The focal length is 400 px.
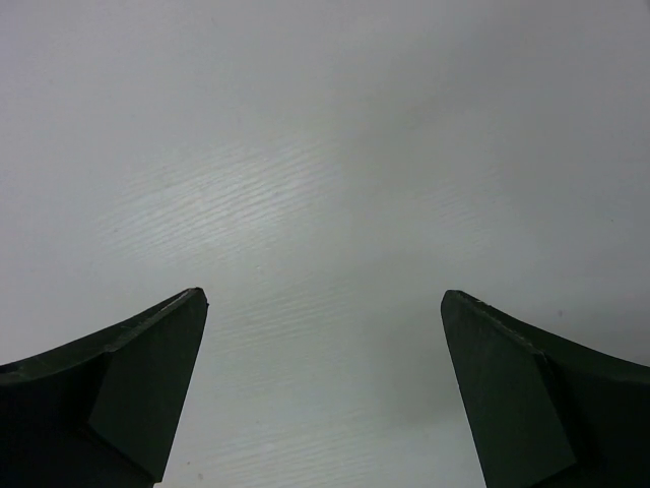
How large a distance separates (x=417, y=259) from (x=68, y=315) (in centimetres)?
26.8

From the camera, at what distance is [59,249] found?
0.31 m

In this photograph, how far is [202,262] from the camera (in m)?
0.28

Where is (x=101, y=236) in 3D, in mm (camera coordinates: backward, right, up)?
(-302, -168, 5)

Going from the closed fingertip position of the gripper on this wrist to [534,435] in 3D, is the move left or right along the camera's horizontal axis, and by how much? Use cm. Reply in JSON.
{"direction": "right", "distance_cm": 4.5}

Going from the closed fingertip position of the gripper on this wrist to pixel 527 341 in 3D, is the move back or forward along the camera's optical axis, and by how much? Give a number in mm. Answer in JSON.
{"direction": "back", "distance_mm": 57}

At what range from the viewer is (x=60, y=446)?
0.229ft

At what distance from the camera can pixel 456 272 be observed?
0.808 ft

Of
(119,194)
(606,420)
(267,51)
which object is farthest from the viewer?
(119,194)

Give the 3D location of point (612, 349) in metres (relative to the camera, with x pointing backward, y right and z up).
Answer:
(-0.228, 0.168, -0.062)

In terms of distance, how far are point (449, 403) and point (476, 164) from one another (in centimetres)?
14.8

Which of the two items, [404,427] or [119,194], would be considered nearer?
[404,427]

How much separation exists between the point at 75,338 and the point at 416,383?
25.7 cm

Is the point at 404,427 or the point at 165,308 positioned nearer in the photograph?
the point at 165,308

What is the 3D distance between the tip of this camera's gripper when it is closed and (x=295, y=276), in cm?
12.1

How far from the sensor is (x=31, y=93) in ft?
1.04

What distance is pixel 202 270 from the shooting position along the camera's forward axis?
0.28 metres

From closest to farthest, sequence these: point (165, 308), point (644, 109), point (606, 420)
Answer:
point (606, 420), point (165, 308), point (644, 109)

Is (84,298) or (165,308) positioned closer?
(165,308)

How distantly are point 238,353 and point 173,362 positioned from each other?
0.536 ft

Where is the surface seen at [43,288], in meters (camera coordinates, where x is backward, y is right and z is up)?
(-0.314, -0.221, -0.036)

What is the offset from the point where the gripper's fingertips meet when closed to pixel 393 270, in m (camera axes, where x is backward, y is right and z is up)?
(-0.106, 0.046, 0.003)

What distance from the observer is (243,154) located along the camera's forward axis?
0.28 meters

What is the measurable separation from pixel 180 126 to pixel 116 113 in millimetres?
56

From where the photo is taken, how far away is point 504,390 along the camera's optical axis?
9.7 cm

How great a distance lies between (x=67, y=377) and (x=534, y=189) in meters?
0.24

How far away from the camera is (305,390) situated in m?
0.27
